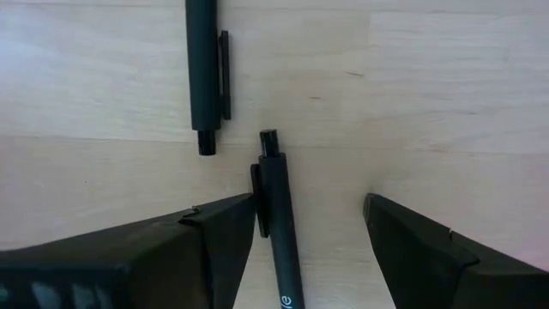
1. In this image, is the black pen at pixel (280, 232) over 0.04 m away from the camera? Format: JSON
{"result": true}
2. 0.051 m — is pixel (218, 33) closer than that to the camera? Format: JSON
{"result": false}
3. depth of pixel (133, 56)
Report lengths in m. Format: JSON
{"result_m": 0.101}
